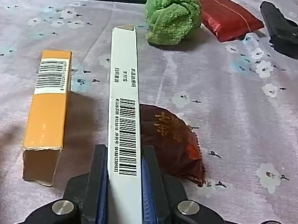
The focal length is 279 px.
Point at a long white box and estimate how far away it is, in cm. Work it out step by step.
Location: (123, 125)
Edges: (107, 145), (141, 145)
Size in pixels = 141 − 107 = 34 px
True size ≈ 1.4 cm
Depth = focal length × true size ÷ size in pixels = 279 × 1.4 ÷ 34 = 11.5 cm
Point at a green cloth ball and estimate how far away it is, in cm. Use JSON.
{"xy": [172, 15], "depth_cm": 30.6}
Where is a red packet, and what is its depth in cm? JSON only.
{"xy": [224, 15], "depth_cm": 37.5}
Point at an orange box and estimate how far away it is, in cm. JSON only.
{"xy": [47, 117], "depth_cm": 16.9}
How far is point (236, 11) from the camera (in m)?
0.379
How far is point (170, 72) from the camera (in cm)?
29.1
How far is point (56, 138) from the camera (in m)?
0.157
